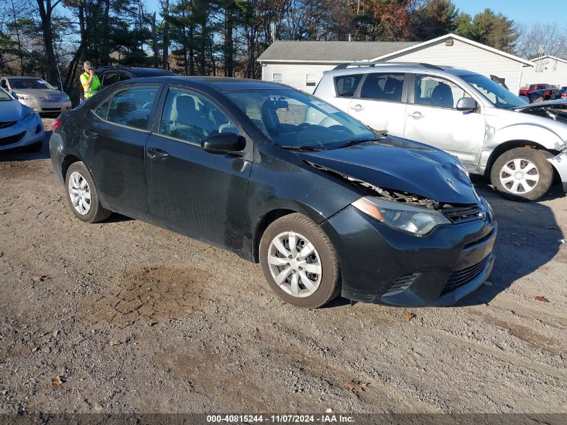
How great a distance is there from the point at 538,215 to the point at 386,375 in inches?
172

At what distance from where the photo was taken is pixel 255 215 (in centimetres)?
377

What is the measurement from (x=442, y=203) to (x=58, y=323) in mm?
2932

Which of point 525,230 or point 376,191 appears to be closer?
point 376,191

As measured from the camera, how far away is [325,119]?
4.66 metres

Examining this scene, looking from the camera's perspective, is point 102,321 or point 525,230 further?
point 525,230

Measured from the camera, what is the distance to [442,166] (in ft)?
13.2

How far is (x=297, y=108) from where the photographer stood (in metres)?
4.62

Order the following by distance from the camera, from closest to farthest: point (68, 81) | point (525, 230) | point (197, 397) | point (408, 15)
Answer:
point (197, 397) < point (525, 230) < point (68, 81) < point (408, 15)

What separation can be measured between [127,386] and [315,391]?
1.11m

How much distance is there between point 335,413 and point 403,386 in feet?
1.65

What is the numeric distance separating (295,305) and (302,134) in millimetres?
1498

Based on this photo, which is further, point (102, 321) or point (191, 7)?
point (191, 7)

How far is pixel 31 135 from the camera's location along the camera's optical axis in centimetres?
937

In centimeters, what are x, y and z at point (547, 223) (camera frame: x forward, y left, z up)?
(595, -331, -14)

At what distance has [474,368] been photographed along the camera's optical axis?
307 centimetres

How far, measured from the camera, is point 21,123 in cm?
916

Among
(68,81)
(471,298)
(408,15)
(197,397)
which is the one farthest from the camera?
(408,15)

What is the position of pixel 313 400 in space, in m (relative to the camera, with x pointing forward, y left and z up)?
(2.74, -0.17, -1.08)

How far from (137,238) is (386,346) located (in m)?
3.01

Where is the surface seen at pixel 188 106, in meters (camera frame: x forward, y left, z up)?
(4.38, 0.87, 0.98)

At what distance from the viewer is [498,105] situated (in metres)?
7.29

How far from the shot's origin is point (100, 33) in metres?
34.2
